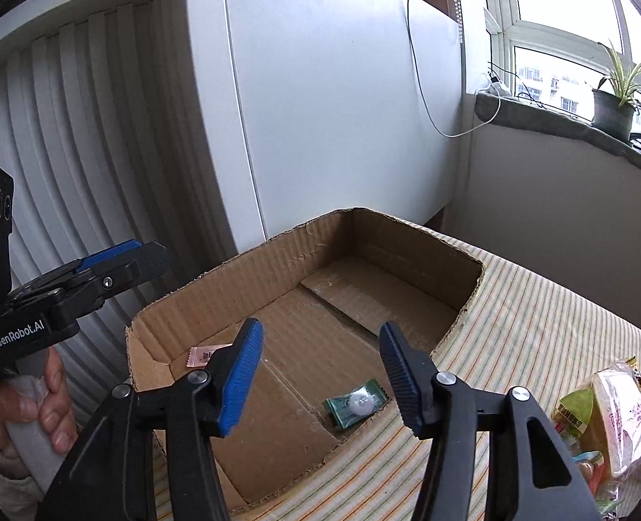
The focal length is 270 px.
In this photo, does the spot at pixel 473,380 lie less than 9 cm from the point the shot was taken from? Nope.
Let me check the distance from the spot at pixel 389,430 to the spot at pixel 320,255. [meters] Around 0.189 m.
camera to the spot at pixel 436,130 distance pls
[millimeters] Around 489 mm.
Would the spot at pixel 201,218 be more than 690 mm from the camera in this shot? Nope.
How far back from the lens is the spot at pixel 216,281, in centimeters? Around 21.8 cm.
